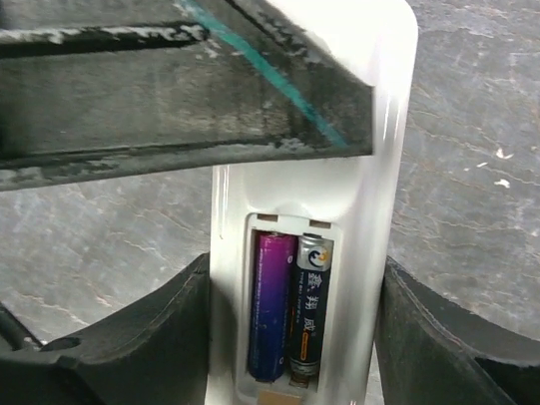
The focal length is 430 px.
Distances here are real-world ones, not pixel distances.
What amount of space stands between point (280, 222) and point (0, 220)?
408 mm

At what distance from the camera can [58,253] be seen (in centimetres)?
40.9

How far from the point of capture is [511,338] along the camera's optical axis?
73 millimetres

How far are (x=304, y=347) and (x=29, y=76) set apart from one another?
92 millimetres

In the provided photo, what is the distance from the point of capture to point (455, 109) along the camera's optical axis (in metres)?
0.358

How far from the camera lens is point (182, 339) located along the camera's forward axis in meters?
0.100

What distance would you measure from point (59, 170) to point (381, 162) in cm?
7.1

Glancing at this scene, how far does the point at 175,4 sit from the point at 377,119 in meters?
0.053

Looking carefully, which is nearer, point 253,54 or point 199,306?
point 253,54

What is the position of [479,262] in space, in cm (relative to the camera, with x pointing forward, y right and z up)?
(33.2, 16.7, -4.8)

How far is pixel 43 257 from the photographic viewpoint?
0.411 metres

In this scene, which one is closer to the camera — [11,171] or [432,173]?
[11,171]

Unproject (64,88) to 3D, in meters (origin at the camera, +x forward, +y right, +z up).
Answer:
(0.079, -0.036, 0.020)

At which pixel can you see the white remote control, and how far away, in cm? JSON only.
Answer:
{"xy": [380, 200], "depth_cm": 11.0}

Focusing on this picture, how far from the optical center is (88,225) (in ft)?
1.338

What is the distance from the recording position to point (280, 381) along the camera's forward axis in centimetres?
12.5

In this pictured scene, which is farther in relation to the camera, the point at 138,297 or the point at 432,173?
the point at 138,297

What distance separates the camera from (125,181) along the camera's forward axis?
40.9 cm
